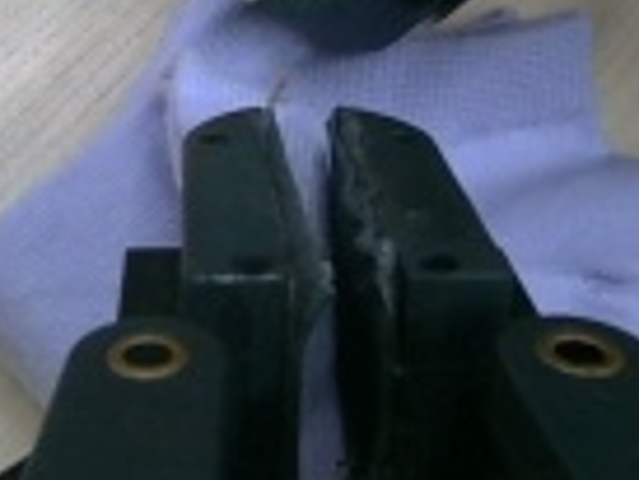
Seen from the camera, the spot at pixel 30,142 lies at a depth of 147 millimeters.
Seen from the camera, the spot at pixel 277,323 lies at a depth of 76 millimeters.
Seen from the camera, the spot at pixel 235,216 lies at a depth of 83 millimeters.
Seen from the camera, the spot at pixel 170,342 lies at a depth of 69 millimeters.
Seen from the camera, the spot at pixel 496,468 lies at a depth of 73 millimeters.
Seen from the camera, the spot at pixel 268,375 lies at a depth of 76 millimeters.
